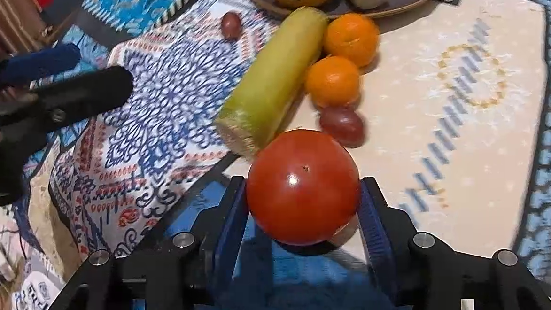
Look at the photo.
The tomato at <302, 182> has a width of 5cm.
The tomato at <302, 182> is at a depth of 10cm.
